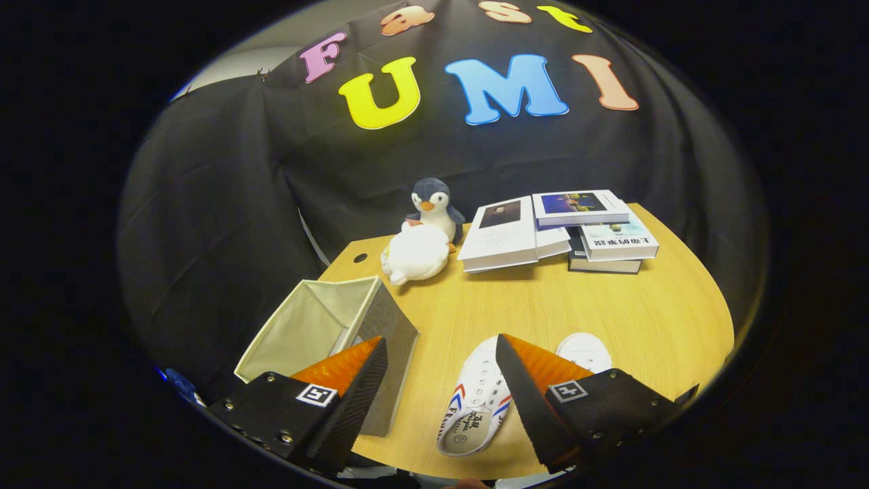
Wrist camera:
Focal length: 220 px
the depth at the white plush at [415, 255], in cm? roughly 50.5 cm
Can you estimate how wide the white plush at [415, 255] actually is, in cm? roughly 17.3 cm
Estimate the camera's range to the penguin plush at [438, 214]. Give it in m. roughly 0.591 m
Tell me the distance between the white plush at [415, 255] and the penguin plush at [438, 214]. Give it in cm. roughly 16.1 cm
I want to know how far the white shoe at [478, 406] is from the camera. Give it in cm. roughly 20.3 cm
